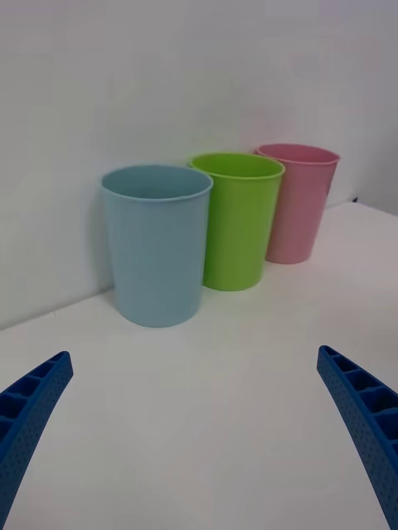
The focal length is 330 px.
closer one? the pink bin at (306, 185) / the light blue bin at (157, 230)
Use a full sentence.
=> Between the pink bin at (306, 185) and the light blue bin at (157, 230), the lens is nearest to the light blue bin.
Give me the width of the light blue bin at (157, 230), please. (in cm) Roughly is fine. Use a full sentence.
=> The light blue bin at (157, 230) measures 15 centimeters across.
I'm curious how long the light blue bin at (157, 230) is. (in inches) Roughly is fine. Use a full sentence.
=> Tip to tip, the light blue bin at (157, 230) measures about 10 inches.
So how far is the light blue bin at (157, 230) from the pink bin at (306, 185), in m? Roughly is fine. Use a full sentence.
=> The 3D distance between the light blue bin at (157, 230) and the pink bin at (306, 185) comes to 0.33 meters.
